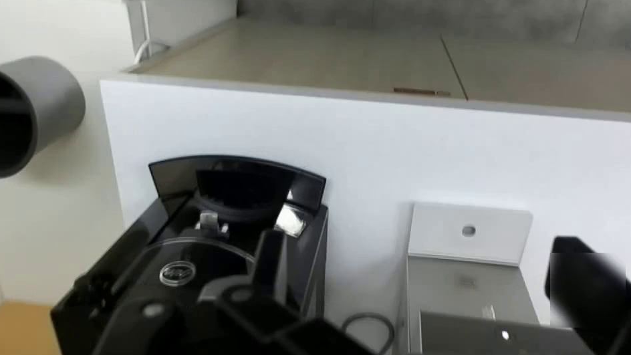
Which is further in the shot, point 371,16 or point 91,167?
point 371,16

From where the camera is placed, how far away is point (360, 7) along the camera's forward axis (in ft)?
4.99

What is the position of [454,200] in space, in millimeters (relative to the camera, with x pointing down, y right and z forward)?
(36, 217, 760)

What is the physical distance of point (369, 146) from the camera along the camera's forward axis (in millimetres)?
745

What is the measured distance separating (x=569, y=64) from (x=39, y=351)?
1374 millimetres

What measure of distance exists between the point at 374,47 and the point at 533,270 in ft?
2.15

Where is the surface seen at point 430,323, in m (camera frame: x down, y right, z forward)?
(0.158, 0.125, 0.523)

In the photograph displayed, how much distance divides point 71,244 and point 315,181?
26.47 inches

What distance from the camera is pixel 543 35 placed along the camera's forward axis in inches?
57.98

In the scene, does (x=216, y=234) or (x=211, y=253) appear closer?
(x=211, y=253)

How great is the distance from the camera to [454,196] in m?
0.76

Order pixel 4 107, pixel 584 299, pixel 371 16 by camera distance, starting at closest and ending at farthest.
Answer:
pixel 584 299, pixel 4 107, pixel 371 16

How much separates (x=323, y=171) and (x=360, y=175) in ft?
0.19

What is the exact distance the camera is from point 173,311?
10.8 centimetres

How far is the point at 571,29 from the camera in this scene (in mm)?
1451

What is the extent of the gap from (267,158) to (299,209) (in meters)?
0.10

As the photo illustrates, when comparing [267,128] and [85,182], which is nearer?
[267,128]

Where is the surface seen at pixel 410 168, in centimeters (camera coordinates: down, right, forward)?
(-1.3, 14.6, 75.0)

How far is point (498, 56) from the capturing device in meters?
1.15

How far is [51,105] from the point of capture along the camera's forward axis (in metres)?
0.87

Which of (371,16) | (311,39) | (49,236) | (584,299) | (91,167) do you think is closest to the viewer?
(584,299)

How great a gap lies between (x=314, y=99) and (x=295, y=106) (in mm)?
31

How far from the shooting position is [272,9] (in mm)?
1564
